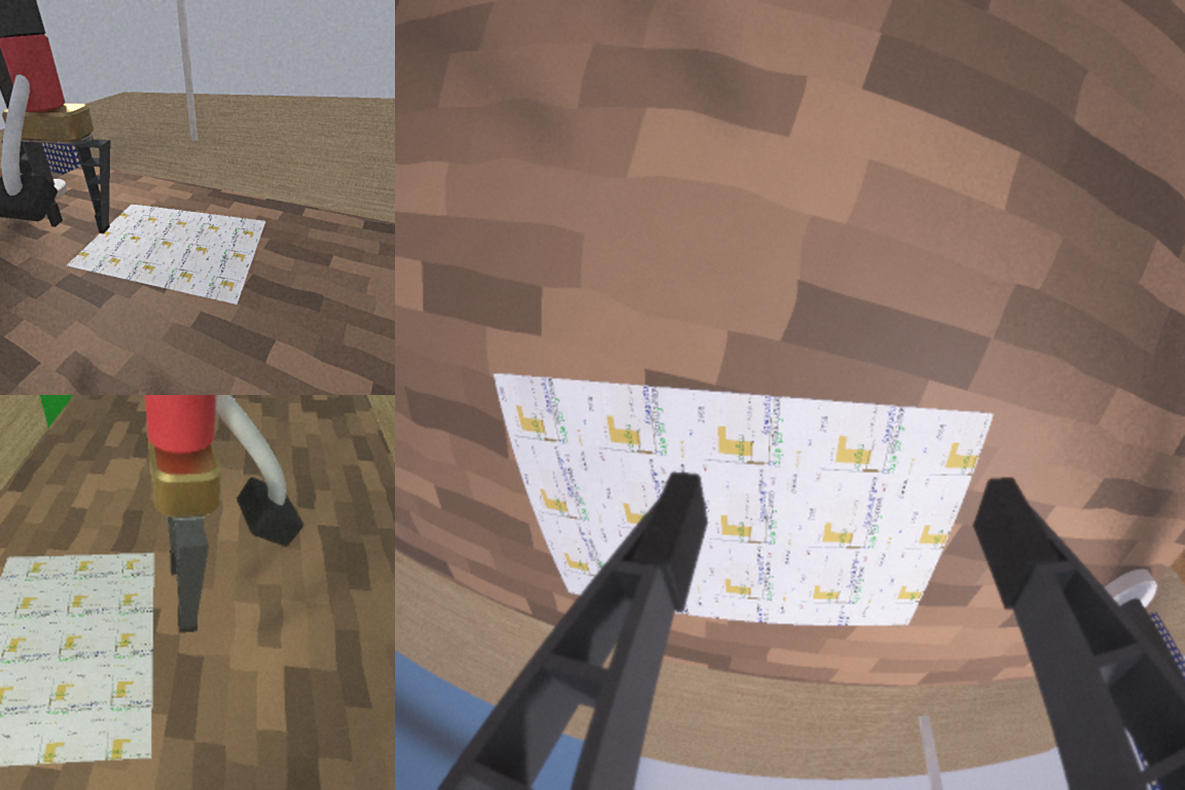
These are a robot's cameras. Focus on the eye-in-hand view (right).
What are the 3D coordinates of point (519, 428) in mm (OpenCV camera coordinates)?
(-174, 21, 233)

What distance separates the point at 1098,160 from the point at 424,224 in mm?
376

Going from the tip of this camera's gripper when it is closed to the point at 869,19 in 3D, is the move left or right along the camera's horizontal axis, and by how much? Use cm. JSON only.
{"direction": "right", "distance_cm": 1.9}

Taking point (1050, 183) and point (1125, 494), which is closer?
point (1050, 183)

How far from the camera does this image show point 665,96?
15.1 centimetres

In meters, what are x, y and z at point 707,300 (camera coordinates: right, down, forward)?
(-0.040, -0.045, 0.195)

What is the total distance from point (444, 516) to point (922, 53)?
472mm

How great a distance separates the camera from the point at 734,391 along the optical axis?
21.7cm

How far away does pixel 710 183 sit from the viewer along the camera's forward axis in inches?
6.69

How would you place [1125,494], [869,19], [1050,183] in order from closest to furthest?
[869,19], [1050,183], [1125,494]

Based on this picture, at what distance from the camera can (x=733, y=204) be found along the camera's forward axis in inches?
6.86

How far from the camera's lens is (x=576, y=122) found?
154 millimetres

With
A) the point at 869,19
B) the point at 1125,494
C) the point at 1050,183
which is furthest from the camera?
the point at 1125,494

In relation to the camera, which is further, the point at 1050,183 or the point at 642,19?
the point at 1050,183

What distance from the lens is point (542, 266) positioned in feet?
0.61

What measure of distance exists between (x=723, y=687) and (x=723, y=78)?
2.40m

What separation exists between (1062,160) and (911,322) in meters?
0.12

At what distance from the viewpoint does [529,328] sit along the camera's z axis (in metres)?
0.20

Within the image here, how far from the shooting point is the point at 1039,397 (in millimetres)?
213

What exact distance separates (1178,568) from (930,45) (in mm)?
1527

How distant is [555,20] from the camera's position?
12.7 cm

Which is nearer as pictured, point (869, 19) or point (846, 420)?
point (869, 19)

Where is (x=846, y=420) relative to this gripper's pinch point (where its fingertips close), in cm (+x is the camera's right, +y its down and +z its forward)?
(1.7, -1.2, 12.8)

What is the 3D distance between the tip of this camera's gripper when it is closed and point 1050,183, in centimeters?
18.2

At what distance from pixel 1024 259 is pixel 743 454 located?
0.598 feet

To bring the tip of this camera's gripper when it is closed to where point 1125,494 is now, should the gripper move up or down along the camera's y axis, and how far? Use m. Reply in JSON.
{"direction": "down", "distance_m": 0.053}

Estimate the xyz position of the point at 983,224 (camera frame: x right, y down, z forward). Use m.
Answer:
(0.089, -0.080, 0.173)
